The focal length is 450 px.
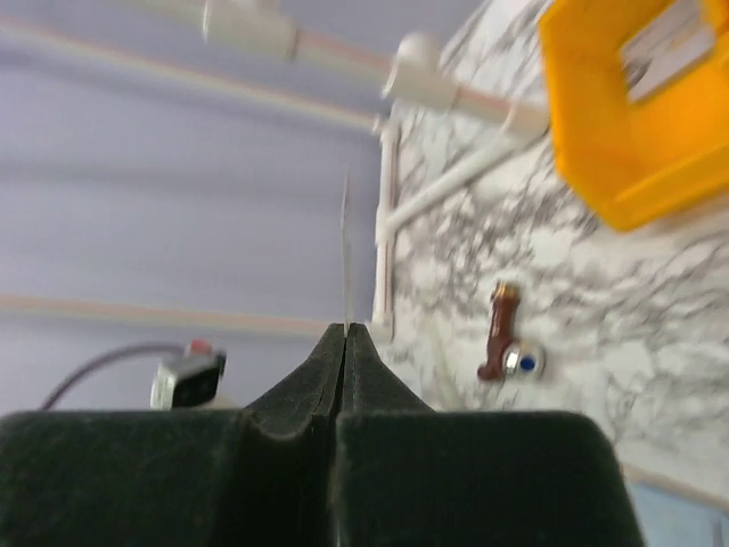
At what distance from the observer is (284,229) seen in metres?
0.85

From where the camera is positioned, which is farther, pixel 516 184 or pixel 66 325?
pixel 66 325

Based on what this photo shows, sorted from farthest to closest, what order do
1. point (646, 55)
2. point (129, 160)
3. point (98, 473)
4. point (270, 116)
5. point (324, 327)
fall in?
point (270, 116), point (129, 160), point (324, 327), point (646, 55), point (98, 473)

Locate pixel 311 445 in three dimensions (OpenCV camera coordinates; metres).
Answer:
(-0.007, 0.020, 0.053)

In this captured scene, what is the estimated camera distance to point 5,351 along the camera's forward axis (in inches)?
26.59

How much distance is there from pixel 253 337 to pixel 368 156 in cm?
42.9

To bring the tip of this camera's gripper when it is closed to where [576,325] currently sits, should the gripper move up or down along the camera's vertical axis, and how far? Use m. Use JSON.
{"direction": "down", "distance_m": 0.023}

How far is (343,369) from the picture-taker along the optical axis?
0.333ft

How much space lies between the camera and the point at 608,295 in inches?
14.00

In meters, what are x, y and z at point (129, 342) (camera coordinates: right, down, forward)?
(-0.395, 0.110, 0.737)

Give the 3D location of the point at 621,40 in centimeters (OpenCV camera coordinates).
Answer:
(20.6, -19.1, 35.9)

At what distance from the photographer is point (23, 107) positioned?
0.71m

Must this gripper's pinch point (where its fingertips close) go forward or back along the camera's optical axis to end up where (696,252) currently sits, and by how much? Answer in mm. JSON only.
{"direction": "forward", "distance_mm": 146}

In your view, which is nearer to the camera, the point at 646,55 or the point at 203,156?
the point at 646,55

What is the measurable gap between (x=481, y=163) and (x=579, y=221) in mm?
161

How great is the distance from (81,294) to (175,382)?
517 millimetres

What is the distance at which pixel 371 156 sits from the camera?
3.032ft

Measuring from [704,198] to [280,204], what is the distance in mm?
684

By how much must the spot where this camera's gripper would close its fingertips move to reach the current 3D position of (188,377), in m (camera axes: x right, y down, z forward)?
(-0.128, 0.056, 0.183)

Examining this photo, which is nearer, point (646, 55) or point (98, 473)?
point (98, 473)

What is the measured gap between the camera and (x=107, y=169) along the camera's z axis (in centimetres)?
75.2

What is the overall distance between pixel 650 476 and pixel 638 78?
294mm

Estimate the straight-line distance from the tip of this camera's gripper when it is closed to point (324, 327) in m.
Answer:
0.55

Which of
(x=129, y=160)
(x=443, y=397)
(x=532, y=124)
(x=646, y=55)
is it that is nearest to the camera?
(x=646, y=55)

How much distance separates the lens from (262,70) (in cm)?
82.0

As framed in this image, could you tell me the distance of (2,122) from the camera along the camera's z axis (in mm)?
701

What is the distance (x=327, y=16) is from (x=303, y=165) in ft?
0.91
